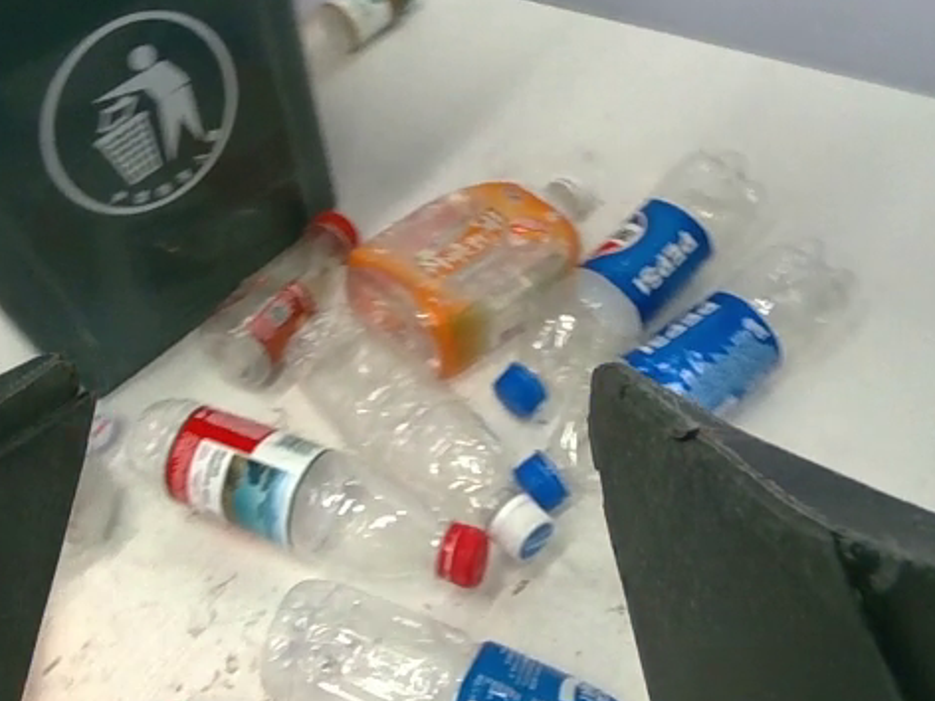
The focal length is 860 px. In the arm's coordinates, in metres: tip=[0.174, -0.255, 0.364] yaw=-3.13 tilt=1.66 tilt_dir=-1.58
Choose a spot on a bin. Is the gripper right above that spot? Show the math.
Bin: at (22, 52)
Spot straight below the gripper: below the image
Error right in the image ≈ -0.195 m
Error up in the image ≈ 0.301 m
Image right, in the arm's axes = (cos(yaw), sin(yaw)) = (cos(-3.13), sin(-3.13)) = (-1.000, -0.012)
Image up, in the arm's axes = (-sin(yaw), cos(yaw)) = (0.012, -1.000)
Move = error right × image right + error up × image up = -0.195 × (-1.000, -0.012) + 0.301 × (0.012, -1.000) = (0.199, -0.299) m
New position = tip + move = (0.174, -0.255) + (0.199, -0.299) = (0.373, -0.554) m
Length of the move = √(0.199² + (-0.299)²) = 0.359 m
Lined up (within 0.02 m)? 0.359 ≥ 0.02, so no
